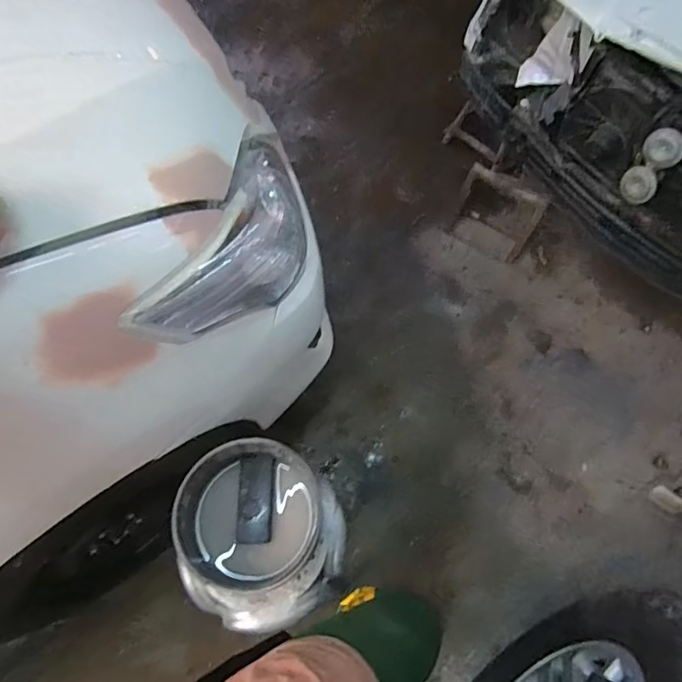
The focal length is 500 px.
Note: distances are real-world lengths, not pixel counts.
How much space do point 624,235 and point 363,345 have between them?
885 millimetres

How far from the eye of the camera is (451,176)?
2.115 metres

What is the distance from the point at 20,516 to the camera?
0.663 meters

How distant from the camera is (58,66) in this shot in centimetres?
66.5

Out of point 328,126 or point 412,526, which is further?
point 328,126

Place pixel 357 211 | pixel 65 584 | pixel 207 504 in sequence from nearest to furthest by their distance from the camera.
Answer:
1. pixel 207 504
2. pixel 65 584
3. pixel 357 211

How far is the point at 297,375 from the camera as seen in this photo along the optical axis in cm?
115.4

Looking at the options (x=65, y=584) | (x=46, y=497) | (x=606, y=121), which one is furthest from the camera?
(x=606, y=121)

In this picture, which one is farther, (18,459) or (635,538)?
(635,538)

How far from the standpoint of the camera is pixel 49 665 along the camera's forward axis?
129.0 centimetres

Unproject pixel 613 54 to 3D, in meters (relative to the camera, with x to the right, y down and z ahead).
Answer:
(0.719, -0.756, 1.316)

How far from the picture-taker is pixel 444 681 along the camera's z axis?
1.285m

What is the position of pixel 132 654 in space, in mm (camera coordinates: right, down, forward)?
(-547, 823, 1309)

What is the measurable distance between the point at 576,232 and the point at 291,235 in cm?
145.1

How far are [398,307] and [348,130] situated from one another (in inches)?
36.39

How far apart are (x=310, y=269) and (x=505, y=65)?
1312 mm

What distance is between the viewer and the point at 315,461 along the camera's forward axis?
1509 millimetres

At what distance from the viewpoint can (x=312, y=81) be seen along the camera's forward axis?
2172 millimetres

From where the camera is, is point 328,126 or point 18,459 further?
point 328,126

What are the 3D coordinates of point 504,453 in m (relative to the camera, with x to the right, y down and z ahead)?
(0.517, 0.354, 1.574)

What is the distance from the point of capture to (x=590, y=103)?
143.2 cm

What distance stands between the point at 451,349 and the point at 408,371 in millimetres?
171

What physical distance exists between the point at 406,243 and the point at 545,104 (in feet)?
2.134
